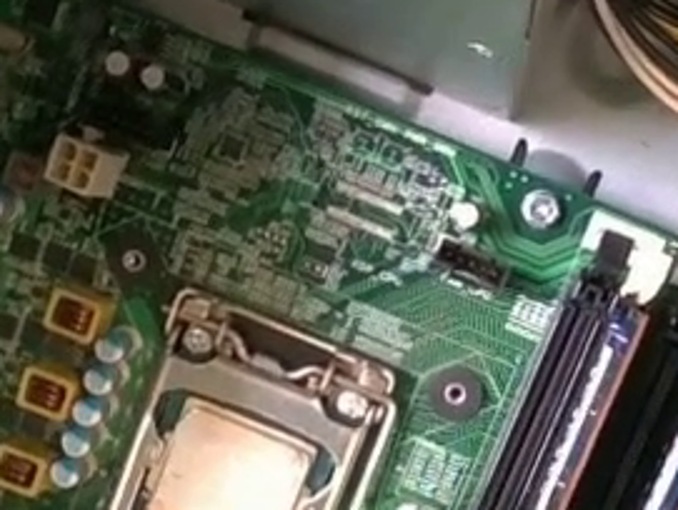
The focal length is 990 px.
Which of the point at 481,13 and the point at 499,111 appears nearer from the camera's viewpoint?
the point at 481,13

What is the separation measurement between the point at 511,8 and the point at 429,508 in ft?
0.43

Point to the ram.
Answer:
[534,501]

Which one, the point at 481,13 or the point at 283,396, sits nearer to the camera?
the point at 481,13

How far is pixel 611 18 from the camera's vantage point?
0.19 m

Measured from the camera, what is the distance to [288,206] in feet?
0.71

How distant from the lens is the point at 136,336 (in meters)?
0.22

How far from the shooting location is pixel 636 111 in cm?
21.3

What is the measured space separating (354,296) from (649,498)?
7.5cm

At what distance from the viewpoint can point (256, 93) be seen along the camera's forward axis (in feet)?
0.71

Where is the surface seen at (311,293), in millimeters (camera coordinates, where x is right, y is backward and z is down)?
(-6, -216, 9)

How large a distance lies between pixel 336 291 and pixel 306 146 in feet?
0.10

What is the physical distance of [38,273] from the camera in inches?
8.83

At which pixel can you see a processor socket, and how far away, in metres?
(228, 501), 0.215 metres

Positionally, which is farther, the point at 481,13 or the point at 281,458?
the point at 281,458

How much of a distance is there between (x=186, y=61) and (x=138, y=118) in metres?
0.02

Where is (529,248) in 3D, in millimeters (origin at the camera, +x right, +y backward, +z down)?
(40, -208, -1)

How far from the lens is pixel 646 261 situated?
187mm

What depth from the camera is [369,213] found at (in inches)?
8.40
